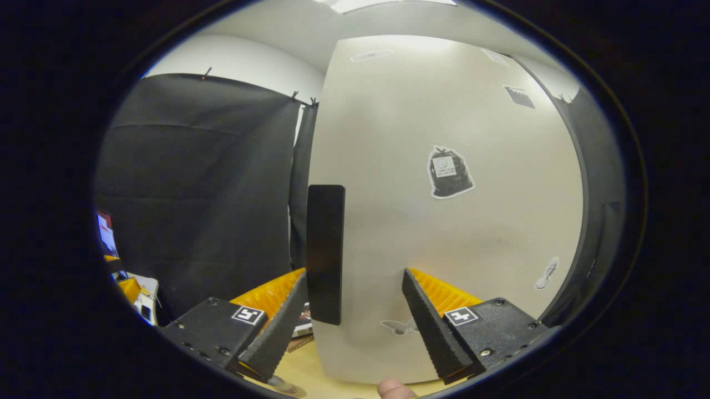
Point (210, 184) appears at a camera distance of 67.6 cm.
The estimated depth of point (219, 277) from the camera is 57.7 cm.
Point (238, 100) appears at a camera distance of 73.1 cm.
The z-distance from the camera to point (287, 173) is 76.5 cm.
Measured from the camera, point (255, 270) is 63.6 cm away.
